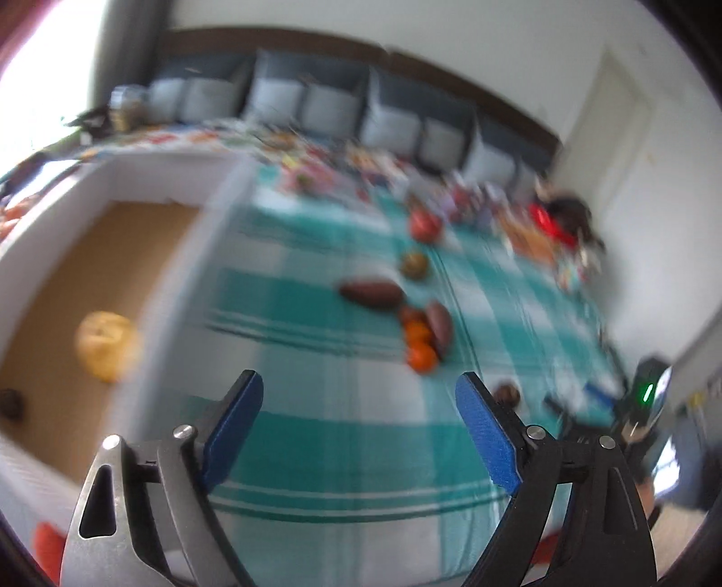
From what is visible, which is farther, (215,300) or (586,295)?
(586,295)

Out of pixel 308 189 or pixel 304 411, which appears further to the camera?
pixel 308 189

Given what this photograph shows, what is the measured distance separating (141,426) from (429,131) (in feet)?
4.679

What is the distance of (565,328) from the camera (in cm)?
47.9

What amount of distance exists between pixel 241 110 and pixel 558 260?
148.7 cm

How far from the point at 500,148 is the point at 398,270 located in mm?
1303

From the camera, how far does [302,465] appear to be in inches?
7.81

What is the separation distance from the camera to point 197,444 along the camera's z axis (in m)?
0.060

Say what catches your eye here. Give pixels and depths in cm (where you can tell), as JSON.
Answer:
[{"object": "white-walled box", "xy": [172, 280], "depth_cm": 16.9}, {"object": "teal checked cloth", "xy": [316, 434], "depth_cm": 22.2}, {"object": "dark walnut", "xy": [10, 403]}, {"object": "yellow apple", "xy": [106, 346]}]

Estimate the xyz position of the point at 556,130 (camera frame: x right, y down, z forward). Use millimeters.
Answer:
(1348, -1144, 1270)

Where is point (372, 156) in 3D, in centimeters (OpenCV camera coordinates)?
(6.6, -61.6, 109.7)

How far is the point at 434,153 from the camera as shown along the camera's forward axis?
1.216m

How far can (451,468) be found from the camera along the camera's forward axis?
22.6cm

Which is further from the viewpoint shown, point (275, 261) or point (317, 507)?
point (275, 261)

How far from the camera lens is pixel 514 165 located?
4.021 feet

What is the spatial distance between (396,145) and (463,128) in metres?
0.387

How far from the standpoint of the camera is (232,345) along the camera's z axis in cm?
25.6

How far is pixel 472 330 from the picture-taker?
0.380 meters
